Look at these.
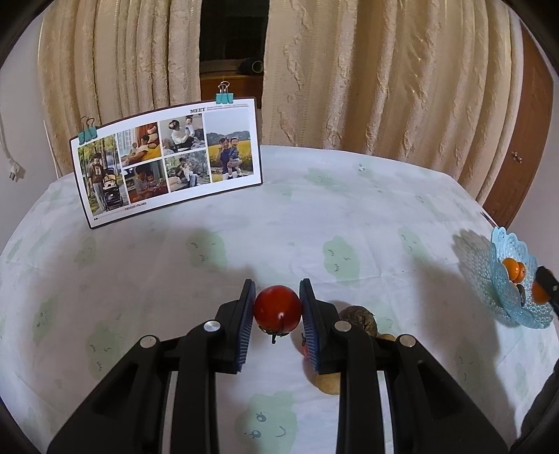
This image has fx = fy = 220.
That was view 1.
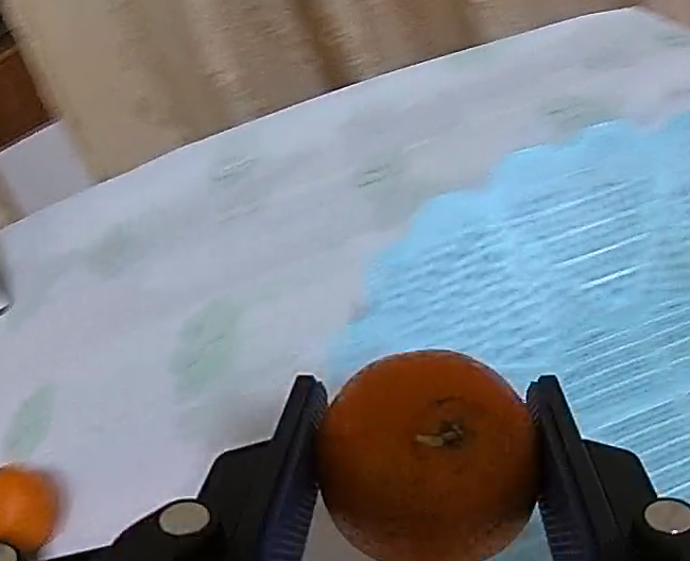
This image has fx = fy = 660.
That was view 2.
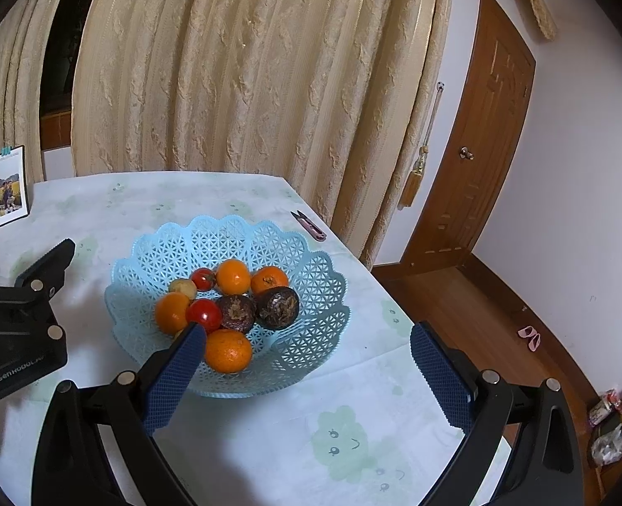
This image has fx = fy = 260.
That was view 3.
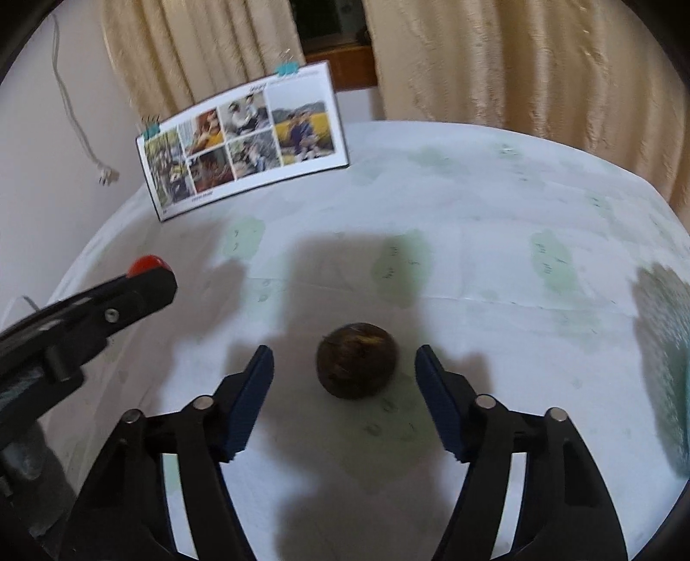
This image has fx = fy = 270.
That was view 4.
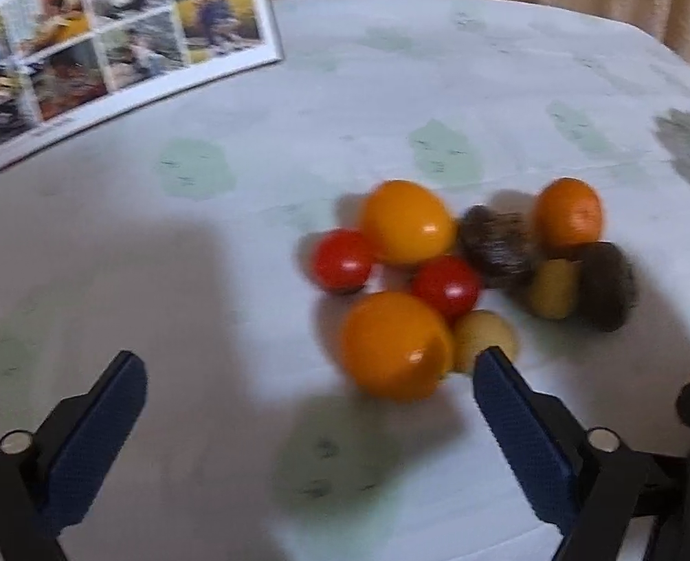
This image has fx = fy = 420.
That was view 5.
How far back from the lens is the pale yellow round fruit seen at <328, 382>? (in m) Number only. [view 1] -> 0.121
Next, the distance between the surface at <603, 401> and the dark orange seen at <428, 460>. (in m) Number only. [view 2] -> 0.143
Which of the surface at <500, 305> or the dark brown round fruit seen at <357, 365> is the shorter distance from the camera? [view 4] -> dark brown round fruit seen at <357, 365>
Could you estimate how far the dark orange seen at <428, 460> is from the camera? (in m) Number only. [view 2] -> 0.094
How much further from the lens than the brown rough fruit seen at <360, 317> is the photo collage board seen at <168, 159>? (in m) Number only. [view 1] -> 0.107
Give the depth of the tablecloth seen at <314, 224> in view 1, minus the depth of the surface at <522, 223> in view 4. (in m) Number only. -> 0.092
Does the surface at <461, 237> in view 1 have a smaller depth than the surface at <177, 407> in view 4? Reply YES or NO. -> NO
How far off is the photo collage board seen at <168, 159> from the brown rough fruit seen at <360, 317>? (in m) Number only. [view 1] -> 0.299
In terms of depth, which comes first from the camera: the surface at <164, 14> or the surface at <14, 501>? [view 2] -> surface at <14, 501>
